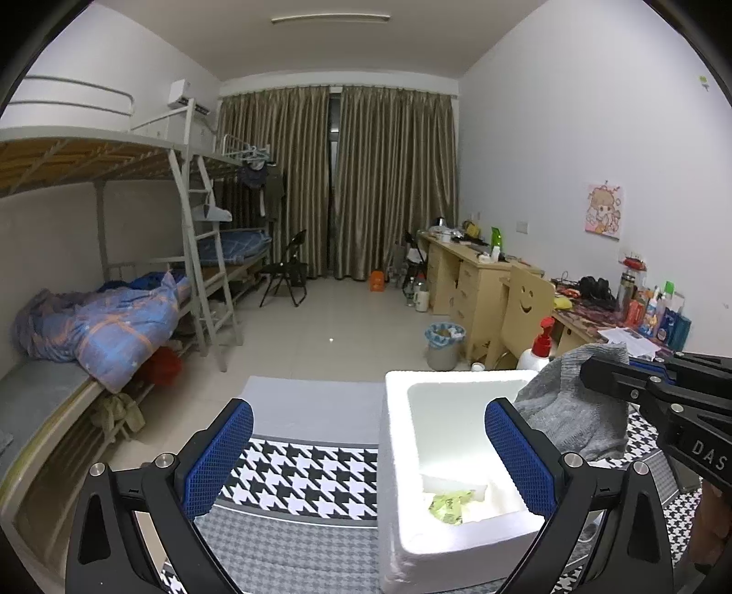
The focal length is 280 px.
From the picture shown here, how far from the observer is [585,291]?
3.693 feet

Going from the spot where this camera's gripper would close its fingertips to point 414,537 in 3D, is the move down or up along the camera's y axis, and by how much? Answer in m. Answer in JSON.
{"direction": "down", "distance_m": 0.083}

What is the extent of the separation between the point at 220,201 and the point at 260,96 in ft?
5.299

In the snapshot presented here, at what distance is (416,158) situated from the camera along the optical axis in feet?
10.670

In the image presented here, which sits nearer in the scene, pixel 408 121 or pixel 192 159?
pixel 192 159

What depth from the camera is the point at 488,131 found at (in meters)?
2.349

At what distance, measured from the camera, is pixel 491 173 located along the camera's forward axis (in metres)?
2.470

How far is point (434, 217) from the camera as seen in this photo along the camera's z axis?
3573mm

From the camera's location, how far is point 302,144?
3098 mm

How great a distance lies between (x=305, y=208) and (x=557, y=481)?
12.459 feet

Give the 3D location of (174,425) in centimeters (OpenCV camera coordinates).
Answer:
(-106.0, 58.3, 118.7)

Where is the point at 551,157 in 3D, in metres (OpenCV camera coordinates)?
(1.333, -1.172, 1.479)

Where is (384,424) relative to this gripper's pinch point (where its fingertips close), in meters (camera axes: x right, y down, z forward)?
(0.015, 0.059, 0.106)

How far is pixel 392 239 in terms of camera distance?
12.021 feet

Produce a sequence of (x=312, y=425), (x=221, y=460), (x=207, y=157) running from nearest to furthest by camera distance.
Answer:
1. (x=221, y=460)
2. (x=312, y=425)
3. (x=207, y=157)

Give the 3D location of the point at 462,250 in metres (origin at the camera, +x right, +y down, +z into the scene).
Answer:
(0.783, -0.570, 2.225)

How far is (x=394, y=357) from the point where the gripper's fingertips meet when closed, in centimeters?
193.0

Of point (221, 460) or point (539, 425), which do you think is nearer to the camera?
point (221, 460)

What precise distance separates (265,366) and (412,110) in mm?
3558

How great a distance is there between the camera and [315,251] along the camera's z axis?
3.650m

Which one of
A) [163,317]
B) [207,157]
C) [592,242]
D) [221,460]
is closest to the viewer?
[221,460]

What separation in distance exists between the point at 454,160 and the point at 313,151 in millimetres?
1887

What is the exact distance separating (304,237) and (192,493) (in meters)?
2.880

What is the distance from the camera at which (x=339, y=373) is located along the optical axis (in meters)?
1.828

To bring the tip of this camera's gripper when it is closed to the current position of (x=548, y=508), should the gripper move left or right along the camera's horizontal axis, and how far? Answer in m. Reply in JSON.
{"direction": "right", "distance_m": 0.051}

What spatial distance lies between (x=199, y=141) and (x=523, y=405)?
410.6 centimetres

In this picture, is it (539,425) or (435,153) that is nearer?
(539,425)
